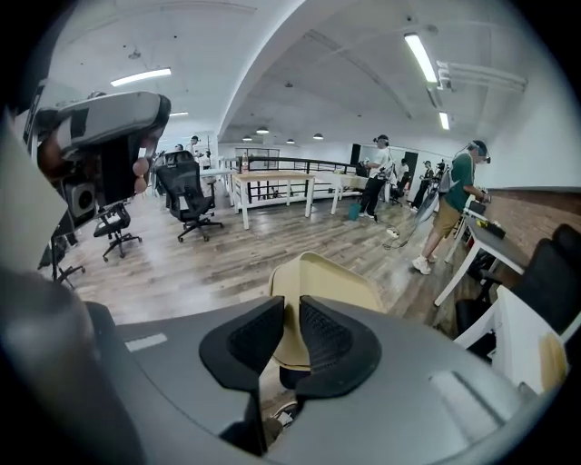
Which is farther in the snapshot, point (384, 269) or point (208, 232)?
point (208, 232)

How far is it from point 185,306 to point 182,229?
4.870ft

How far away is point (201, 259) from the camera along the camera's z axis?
1329 millimetres

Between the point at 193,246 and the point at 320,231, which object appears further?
the point at 320,231

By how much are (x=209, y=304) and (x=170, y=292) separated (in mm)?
420

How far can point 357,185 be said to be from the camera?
8.602 ft

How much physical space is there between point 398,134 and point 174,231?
7225mm

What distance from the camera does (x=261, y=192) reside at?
2880mm

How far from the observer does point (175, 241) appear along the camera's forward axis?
5.115 feet

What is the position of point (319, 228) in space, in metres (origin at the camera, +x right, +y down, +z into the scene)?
(0.436, -0.032, 2.099)

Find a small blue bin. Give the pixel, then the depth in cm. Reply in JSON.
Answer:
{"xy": [352, 211], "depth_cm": 237.3}

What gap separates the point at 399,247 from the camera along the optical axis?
5.640ft

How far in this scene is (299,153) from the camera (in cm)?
558.2

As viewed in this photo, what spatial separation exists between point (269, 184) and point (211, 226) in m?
1.50

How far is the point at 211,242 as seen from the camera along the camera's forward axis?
162.0cm

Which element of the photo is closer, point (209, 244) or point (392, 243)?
point (209, 244)

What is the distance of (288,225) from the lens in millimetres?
2127

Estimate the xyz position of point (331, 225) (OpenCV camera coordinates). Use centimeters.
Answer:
(67.4, -7.9, 221.2)

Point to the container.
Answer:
[320,281]
